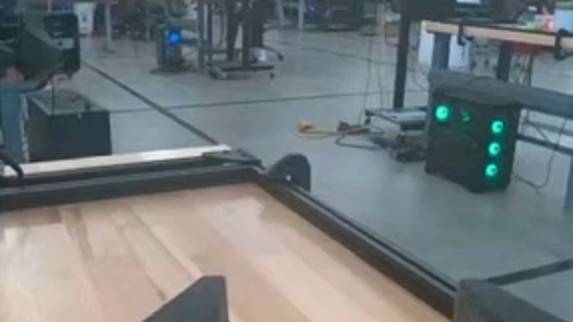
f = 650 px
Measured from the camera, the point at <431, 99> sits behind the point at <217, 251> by 9.5 ft.
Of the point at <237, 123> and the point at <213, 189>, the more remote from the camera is the point at <237, 123>.
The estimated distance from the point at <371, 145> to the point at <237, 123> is 2.8 ft.
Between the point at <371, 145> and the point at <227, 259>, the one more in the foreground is the point at <227, 259>.
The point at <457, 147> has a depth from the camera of 11.1 ft.
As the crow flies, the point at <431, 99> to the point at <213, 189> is 9.4 ft.
